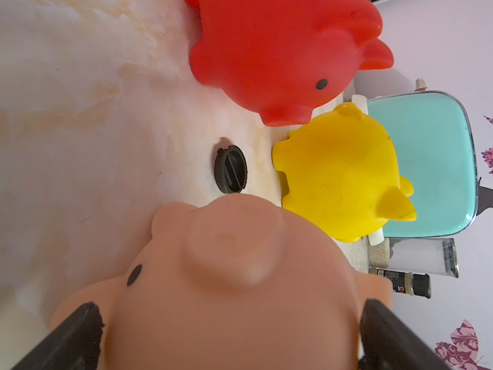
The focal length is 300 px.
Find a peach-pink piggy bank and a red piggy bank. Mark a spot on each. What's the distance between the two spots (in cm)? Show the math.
Peach-pink piggy bank: at (233, 307), depth ≈ 8.2 cm
Red piggy bank: at (292, 23), depth ≈ 15.3 cm
Gap across the image ≈ 10.7 cm
Depth gap = 15.3 − 8.2 = 7.1 cm
Total distance = √(gap across the image² + depth gap²) = √(10.7² + 7.1²) = 12.8 cm
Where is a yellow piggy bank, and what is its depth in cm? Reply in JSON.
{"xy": [336, 157], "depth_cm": 25.5}
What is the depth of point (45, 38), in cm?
12.0
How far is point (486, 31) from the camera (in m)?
0.636
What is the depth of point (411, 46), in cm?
70.9
